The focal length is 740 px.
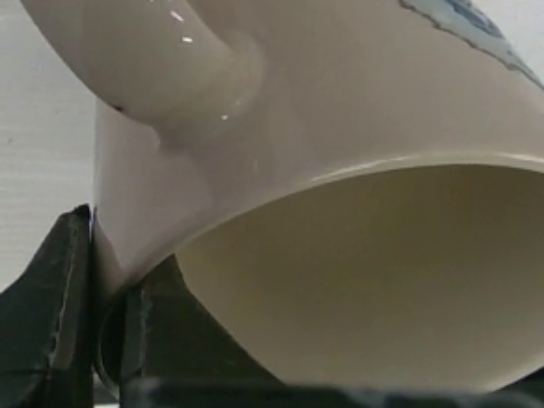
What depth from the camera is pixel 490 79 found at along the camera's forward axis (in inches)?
4.54

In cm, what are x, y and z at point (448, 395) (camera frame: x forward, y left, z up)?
(3.6, -0.8, -0.9)

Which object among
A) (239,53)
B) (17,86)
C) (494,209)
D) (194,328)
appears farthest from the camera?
(17,86)

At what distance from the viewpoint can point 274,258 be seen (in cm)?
17.1

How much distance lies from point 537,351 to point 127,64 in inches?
3.85

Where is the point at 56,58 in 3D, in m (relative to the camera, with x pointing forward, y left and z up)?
(0.234, 0.071, 0.048)

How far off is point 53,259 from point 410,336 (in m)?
0.080

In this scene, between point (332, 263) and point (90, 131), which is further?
point (90, 131)

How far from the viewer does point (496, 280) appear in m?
0.157

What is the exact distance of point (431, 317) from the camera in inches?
6.35

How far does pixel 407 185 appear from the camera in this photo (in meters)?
0.172

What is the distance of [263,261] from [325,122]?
0.237 feet

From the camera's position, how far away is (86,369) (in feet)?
0.255

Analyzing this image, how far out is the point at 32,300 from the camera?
0.317ft

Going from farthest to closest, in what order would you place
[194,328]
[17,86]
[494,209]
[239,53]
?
1. [17,86]
2. [494,209]
3. [239,53]
4. [194,328]

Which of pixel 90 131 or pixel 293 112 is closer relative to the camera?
pixel 293 112

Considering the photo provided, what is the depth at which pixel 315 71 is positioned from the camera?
0.109 metres

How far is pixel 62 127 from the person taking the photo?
0.252 metres

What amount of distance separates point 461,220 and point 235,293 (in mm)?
50

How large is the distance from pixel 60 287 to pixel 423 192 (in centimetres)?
9.3

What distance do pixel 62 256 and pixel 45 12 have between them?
4.2cm

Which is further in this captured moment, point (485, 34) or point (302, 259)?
point (302, 259)

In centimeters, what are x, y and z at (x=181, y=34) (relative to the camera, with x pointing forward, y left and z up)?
(9.6, 1.2, 2.2)
